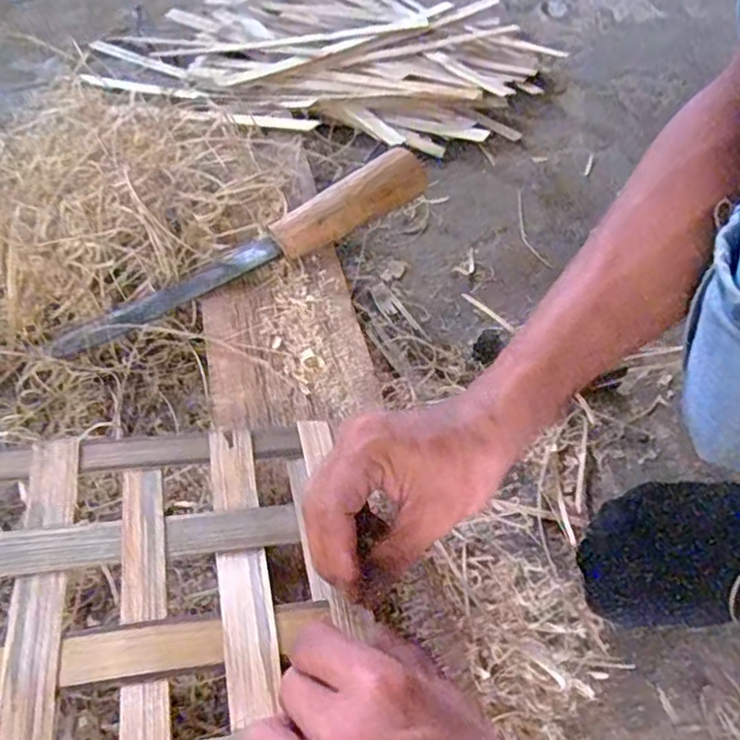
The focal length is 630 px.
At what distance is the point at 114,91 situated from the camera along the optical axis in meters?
0.778

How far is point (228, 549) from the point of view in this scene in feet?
1.065

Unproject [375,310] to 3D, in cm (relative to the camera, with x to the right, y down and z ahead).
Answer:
(0.5, -4.9, 53.0)

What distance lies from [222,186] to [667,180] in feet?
1.088

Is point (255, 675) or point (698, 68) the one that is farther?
point (698, 68)

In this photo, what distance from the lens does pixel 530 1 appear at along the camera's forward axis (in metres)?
1.069

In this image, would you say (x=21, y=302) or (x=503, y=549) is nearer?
(x=503, y=549)

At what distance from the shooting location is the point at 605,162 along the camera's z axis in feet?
2.343

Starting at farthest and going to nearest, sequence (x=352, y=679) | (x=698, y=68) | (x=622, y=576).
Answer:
(x=698, y=68), (x=622, y=576), (x=352, y=679)

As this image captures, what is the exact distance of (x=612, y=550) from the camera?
0.397 meters

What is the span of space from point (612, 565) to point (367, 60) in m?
0.649

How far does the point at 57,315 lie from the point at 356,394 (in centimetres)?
24.6

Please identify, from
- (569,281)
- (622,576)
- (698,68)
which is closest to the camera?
(569,281)

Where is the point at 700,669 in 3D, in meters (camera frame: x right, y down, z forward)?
(0.187, 0.169, 0.360)

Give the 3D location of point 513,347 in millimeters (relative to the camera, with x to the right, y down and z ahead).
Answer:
(77, -12, 343)

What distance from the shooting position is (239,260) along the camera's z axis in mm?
487

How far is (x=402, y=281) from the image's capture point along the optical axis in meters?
0.565

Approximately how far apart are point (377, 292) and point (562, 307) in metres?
0.235

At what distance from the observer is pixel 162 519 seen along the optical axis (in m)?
0.326

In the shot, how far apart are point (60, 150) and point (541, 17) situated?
2.772 feet

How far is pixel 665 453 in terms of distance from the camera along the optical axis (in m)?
0.456

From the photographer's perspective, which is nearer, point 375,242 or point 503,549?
point 503,549

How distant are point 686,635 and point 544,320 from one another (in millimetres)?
203
